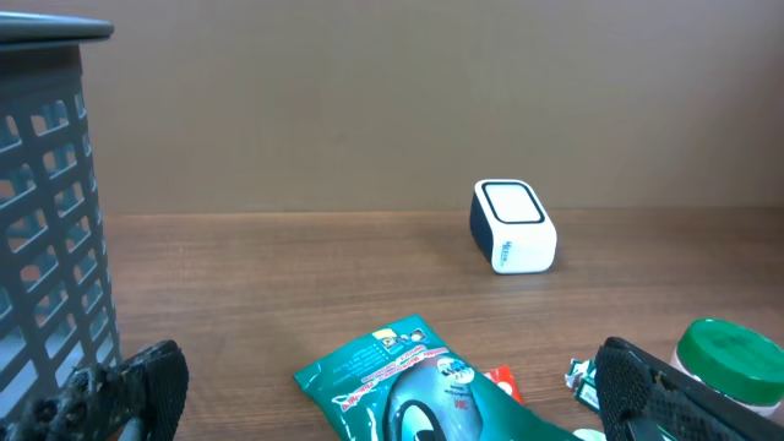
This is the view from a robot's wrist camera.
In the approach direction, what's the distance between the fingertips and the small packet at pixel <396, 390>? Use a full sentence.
Projected onto the approach axis, the distance from the fingertips to the small packet at pixel <396, 390> comes to 15.1 cm.

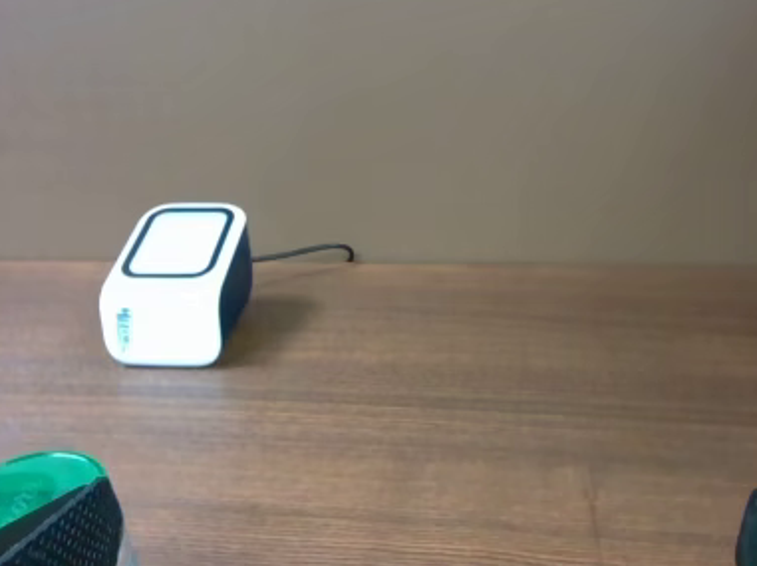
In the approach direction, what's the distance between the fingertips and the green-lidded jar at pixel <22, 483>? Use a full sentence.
Projected onto the approach axis, the distance from the fingertips to the green-lidded jar at pixel <22, 483> comes to 12.2 cm.

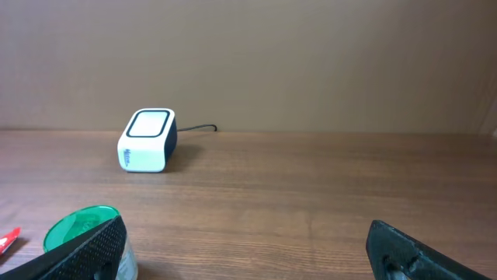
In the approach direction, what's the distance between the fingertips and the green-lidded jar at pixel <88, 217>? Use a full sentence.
Projected onto the approach axis, the distance from the fingertips to the green-lidded jar at pixel <88, 217> comes to 12.2 cm.

